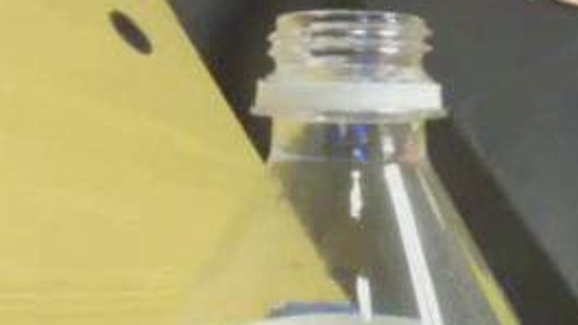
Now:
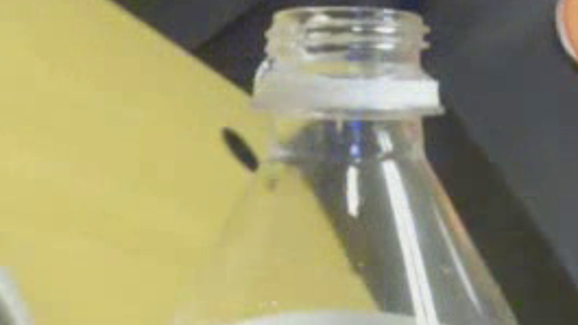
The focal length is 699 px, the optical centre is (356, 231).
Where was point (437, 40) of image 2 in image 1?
out of view
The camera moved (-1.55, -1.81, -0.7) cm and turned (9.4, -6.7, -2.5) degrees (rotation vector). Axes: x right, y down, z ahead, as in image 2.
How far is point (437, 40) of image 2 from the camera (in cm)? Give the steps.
In image 1: out of view, so can't triangulate
Depth by eye ≈ 81.6 cm
